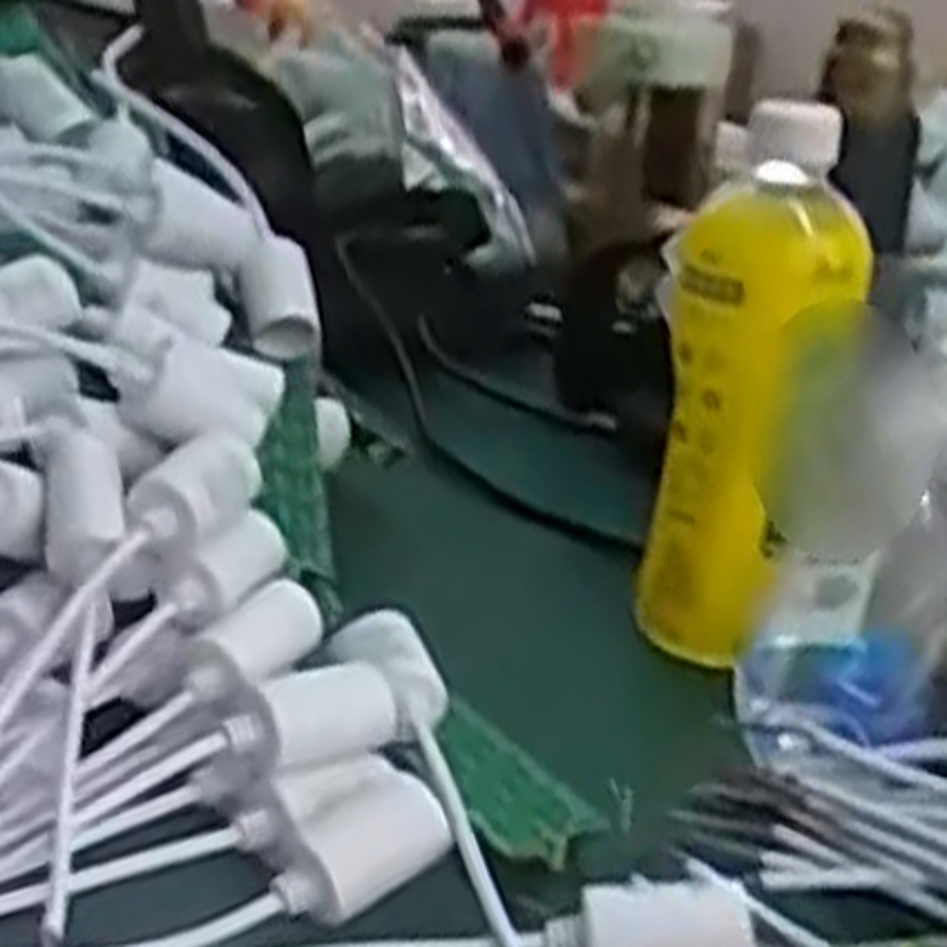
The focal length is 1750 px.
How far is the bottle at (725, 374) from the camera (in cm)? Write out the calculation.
Opposite edges: (829, 104), (649, 643)
Physical size: about 20.6 cm
Size in the image = sqrt((829 - 649)^2 + (643 - 104)^2) = 568 px
Distance = focal length * physical size / size in the image = 1750 * 20.6 / 568 = 63.5 cm
